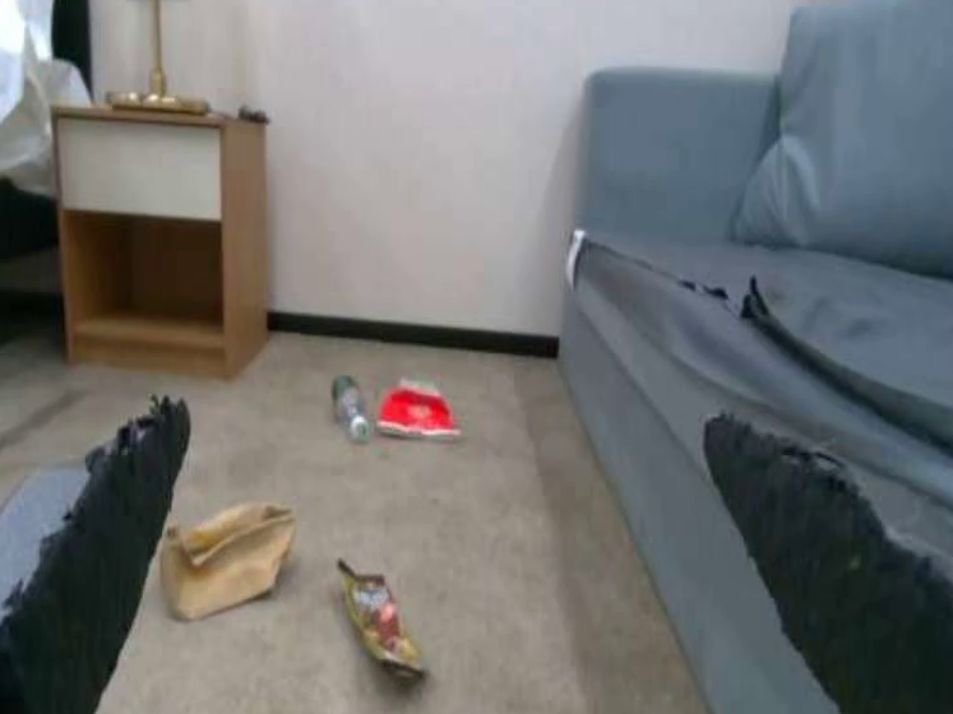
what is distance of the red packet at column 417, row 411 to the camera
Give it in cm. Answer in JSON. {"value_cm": 124.7}
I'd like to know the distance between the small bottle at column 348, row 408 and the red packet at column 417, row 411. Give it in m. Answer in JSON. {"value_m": 0.138}
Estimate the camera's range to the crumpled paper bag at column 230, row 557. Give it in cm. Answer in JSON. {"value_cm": 78.2}
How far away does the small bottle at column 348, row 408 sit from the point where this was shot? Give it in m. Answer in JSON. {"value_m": 1.230}
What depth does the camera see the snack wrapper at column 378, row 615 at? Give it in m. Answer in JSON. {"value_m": 0.749}
